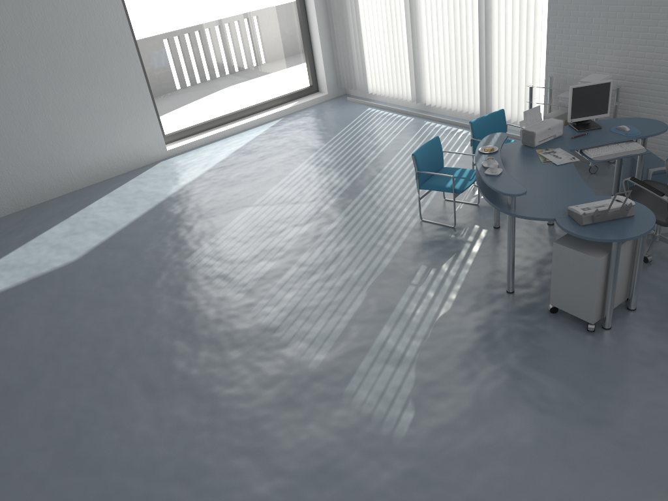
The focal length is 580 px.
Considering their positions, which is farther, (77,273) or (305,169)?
(305,169)

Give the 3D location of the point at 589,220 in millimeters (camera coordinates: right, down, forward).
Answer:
(1683, -200, 3812)

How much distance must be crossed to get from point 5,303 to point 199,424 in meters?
2.93

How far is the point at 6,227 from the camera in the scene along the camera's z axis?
719 cm

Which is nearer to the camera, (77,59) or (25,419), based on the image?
(25,419)

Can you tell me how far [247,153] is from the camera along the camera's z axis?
8.24 m

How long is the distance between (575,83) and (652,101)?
78 centimetres

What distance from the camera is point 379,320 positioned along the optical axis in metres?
4.52

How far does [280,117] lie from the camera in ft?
31.2

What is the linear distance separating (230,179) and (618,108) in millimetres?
4588

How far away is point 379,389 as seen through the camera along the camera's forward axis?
3877 millimetres

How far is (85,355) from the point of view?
184 inches

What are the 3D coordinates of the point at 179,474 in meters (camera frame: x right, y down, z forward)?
(-0.94, 1.36, 3.51)

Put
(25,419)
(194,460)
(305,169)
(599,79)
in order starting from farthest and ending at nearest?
(305,169) > (599,79) > (25,419) > (194,460)

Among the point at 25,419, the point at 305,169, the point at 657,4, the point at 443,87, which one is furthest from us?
the point at 443,87

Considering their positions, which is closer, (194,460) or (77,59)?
(194,460)

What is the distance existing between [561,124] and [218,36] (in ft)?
18.6

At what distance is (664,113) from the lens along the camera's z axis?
572 centimetres

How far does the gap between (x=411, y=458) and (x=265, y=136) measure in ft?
20.9

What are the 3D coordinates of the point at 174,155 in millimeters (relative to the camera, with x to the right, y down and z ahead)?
(-2377, -1415, 8622)

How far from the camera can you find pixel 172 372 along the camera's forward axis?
434cm

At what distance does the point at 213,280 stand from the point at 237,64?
494cm

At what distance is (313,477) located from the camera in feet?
11.0
